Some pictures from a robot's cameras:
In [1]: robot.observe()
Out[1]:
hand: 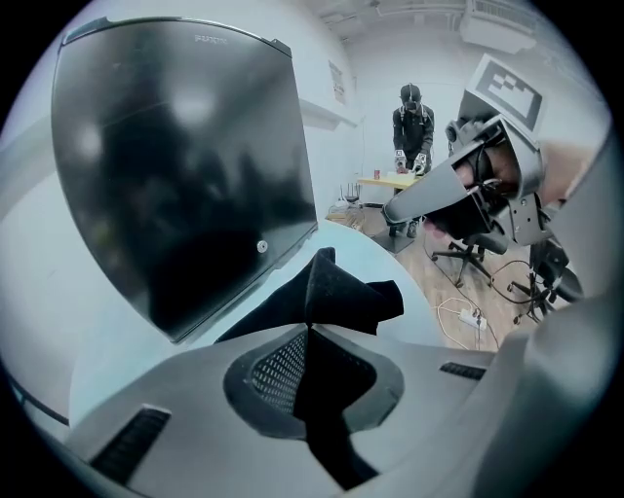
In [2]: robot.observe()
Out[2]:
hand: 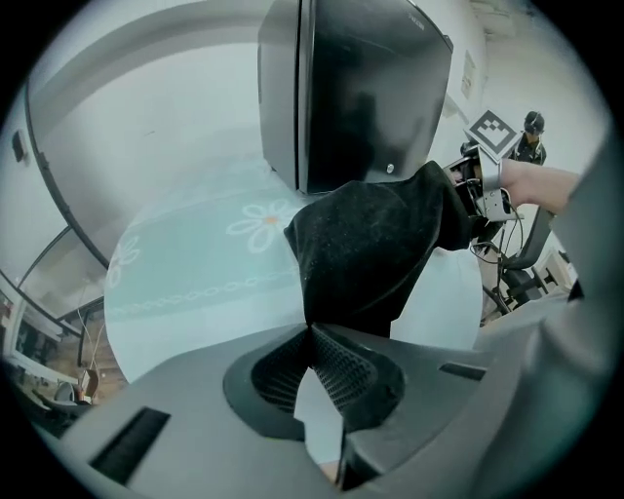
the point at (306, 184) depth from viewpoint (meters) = 0.254
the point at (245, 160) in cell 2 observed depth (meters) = 0.514
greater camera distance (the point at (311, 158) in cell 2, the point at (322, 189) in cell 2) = point at (322, 189) in cell 2
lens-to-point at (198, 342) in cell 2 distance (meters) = 0.124
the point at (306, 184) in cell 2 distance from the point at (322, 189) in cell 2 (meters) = 0.035
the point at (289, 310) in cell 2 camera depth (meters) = 0.160
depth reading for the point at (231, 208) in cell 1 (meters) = 0.189
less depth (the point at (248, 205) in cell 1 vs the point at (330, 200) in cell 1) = point at (248, 205) in cell 1
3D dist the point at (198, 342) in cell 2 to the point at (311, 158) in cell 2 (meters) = 0.301
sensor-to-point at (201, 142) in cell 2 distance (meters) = 0.490
